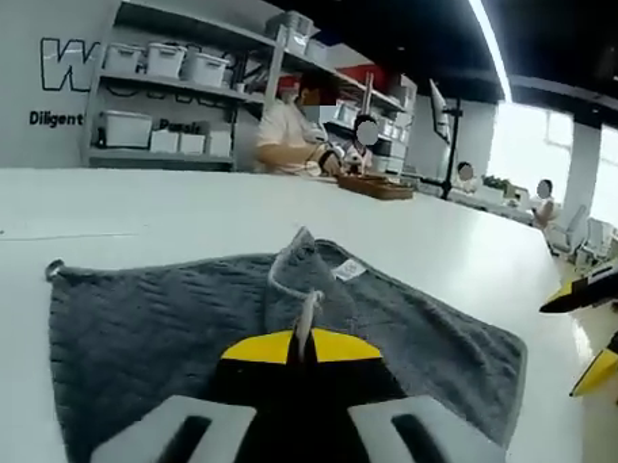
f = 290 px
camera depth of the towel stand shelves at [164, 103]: 2.53 meters
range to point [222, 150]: 2.75 meters
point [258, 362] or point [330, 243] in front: point [258, 362]
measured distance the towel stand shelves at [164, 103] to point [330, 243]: 2.94 meters
